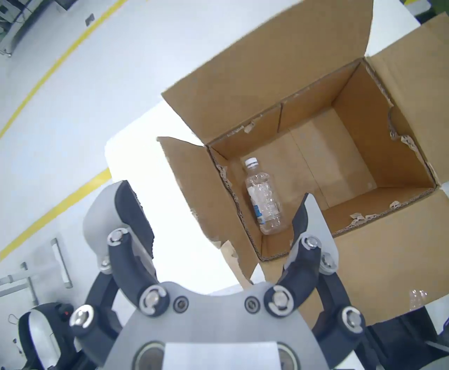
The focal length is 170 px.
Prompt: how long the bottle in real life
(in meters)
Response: 0.183 m

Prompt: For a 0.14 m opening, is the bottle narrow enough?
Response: yes

